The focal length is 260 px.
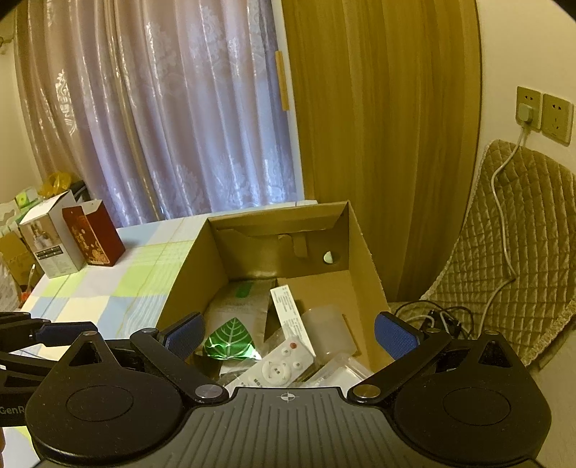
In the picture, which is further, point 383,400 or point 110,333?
point 110,333

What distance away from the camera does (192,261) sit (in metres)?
0.326

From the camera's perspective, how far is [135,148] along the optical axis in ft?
4.130

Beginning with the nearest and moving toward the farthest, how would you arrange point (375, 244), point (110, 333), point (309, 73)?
1. point (110, 333)
2. point (309, 73)
3. point (375, 244)

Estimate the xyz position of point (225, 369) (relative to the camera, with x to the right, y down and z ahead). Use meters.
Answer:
(-0.068, 0.135, 0.280)

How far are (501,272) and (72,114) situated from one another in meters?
2.107

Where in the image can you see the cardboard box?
(360, 252)

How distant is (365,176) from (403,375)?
629 millimetres

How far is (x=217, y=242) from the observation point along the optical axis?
16.02 inches

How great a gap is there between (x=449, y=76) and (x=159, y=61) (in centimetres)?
132.5

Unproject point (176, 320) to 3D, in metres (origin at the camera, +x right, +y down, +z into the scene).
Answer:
(-0.117, 0.075, 0.265)

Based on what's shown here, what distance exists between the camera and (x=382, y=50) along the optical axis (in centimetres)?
44.4

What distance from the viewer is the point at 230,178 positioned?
148.0cm

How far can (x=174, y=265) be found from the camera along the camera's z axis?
0.519 m

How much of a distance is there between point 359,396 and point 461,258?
0.732 meters

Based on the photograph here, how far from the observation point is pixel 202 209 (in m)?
1.576

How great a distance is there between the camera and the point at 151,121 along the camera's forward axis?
1.233m

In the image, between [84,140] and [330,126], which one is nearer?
[330,126]
